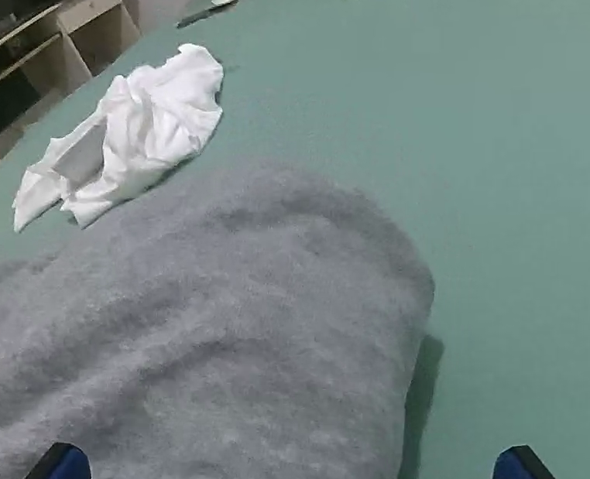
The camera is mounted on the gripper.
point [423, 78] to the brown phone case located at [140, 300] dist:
not in view
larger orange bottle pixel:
not found
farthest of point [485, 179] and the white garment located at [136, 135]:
the white garment located at [136, 135]
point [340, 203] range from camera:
15.7 centimeters
